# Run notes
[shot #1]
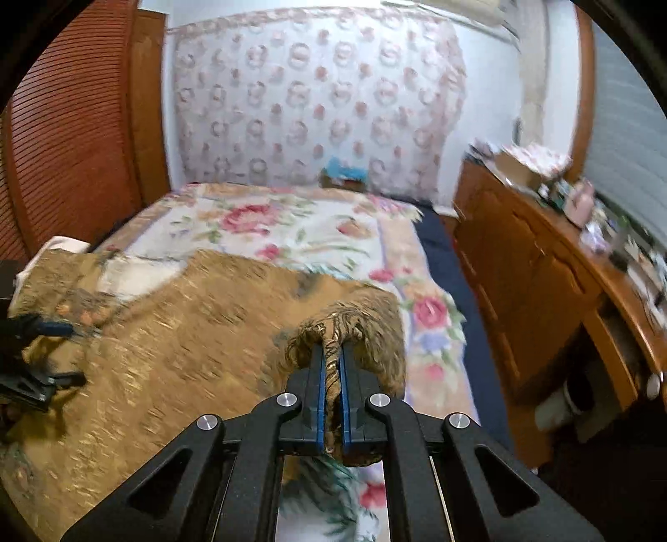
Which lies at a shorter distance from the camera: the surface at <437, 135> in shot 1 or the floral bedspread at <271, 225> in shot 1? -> The floral bedspread at <271, 225> in shot 1
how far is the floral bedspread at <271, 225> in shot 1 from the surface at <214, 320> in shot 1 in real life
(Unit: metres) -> 0.81 metres
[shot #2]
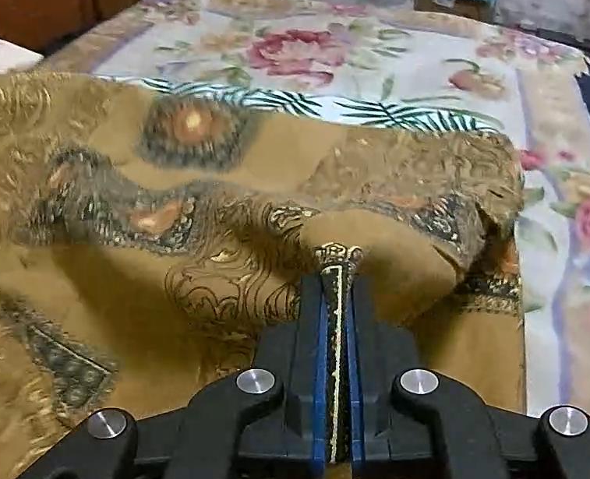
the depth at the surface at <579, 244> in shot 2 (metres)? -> 0.65 metres
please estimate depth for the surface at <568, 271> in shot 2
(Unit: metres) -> 0.62 metres
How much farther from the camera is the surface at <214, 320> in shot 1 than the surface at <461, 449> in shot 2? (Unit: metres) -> 0.14 metres
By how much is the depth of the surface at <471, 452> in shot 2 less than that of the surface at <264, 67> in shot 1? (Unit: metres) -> 1.24 metres
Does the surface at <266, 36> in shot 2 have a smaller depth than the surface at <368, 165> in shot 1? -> Yes
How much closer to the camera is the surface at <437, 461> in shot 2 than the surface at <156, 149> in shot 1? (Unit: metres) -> 1.41 metres
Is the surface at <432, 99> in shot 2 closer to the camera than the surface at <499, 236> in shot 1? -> Yes
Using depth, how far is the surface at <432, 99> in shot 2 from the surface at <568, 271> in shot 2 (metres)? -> 0.53 metres
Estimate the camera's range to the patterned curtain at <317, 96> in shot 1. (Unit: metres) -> 1.46 metres
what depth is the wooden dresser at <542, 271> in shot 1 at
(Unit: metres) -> 0.86 metres
